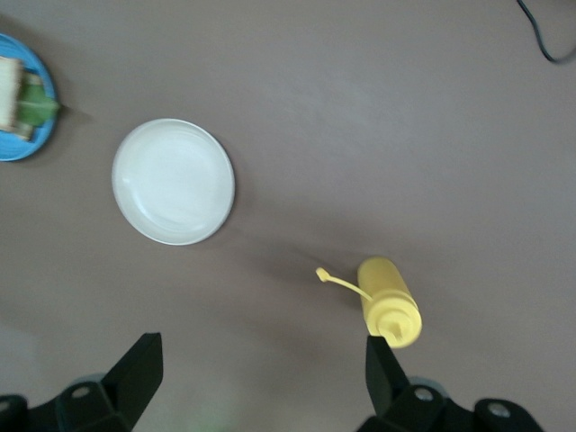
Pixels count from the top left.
**Question:** If the leaf is going to bump into the yellow bottle at (x=392, y=319) by moving sideways, it has to move which way in the picture, right or left?
**Answer:** Right.

**Question:** For someone looking through this camera's viewfinder, is the leaf on their right or left?
**Answer:** Left.

